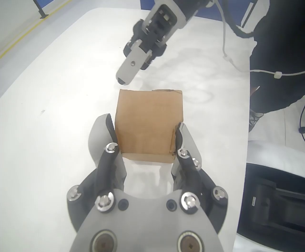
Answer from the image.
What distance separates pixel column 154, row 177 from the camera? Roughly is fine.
~18 cm
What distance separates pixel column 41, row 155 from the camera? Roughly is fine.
~21 cm
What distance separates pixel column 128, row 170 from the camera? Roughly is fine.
~19 cm
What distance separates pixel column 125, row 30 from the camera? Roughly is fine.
~35 cm
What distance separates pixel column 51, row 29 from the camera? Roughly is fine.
~176 cm
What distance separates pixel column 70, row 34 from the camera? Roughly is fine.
~36 cm
